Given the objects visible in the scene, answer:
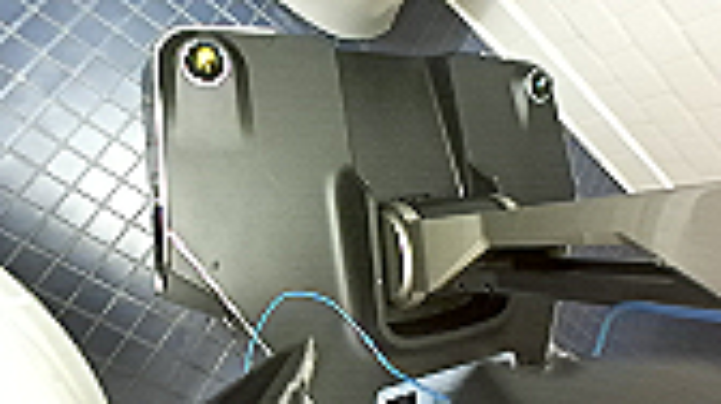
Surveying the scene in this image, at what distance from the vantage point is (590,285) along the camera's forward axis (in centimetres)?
27.5

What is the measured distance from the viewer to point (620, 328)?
1.15m

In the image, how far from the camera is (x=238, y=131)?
0.45 meters

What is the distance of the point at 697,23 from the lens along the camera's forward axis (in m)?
0.85

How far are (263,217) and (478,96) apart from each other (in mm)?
387

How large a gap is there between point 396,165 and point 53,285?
1.871ft

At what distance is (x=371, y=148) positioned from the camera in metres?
0.55

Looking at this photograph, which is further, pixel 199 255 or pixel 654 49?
pixel 654 49

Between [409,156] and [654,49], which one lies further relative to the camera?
[654,49]

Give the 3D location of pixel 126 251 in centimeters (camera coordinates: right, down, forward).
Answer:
(-38.6, 6.6, 64.9)

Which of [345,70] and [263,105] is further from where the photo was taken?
[345,70]

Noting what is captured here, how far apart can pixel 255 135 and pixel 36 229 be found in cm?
42.7

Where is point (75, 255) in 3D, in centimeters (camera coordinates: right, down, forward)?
(-45.2, 7.0, 61.9)

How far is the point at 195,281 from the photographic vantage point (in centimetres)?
41.1

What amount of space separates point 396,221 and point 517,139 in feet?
1.05

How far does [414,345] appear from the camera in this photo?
1.496 feet

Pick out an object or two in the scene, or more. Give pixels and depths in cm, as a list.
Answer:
- blue tiled floor [75,139]: 62.8 cm

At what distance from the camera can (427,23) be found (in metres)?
0.92
